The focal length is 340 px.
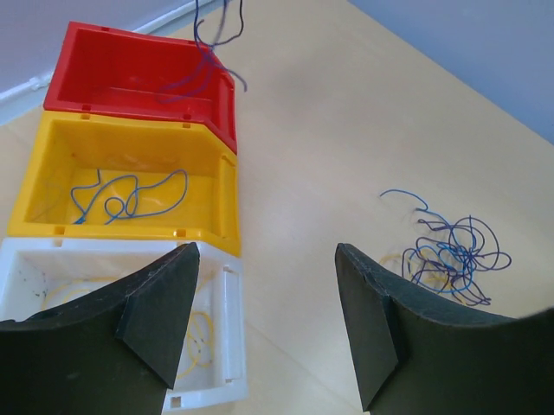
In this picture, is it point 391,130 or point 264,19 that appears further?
point 264,19

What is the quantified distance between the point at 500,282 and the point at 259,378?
340 mm

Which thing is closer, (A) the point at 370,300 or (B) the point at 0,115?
(A) the point at 370,300

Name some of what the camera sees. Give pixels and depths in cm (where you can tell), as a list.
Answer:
- bare table (329, 130): 48.2 cm
- curly blue wire (133, 195)
- white bin (227, 303): 29.2 cm
- yellow bin (122, 143): 32.2 cm

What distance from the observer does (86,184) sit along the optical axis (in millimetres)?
343

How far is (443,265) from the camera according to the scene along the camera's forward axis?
1.392 feet

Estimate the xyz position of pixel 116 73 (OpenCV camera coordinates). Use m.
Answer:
(-0.191, -0.164, 0.394)

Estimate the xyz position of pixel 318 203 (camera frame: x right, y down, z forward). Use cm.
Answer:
(4.8, -1.1, 42.0)

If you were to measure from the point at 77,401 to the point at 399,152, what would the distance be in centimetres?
50.2

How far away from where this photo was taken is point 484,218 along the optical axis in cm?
48.6

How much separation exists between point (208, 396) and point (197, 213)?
0.186 meters

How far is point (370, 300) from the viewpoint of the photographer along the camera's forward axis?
95 millimetres

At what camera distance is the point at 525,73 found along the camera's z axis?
1.944ft

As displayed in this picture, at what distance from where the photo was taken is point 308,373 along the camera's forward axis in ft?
1.074

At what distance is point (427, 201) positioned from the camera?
47.1 centimetres

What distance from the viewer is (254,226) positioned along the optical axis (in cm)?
38.4

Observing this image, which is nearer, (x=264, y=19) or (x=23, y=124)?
(x=23, y=124)

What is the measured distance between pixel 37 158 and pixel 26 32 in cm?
19.1
